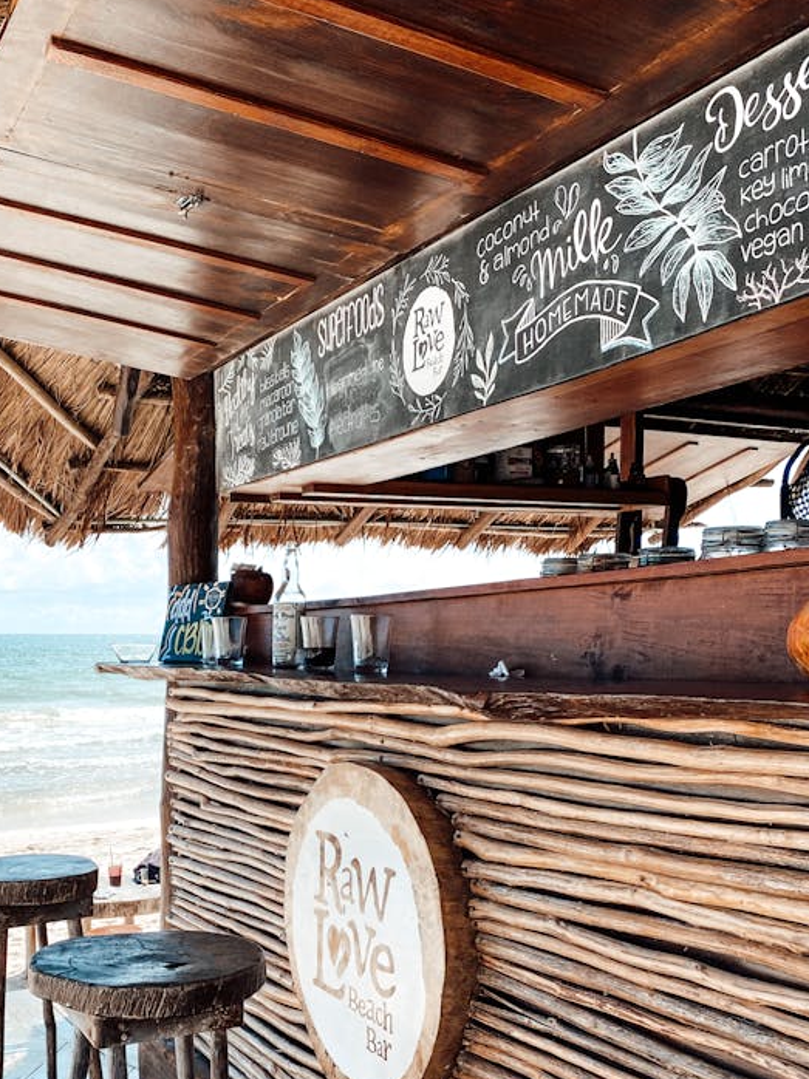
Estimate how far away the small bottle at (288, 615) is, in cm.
310.4
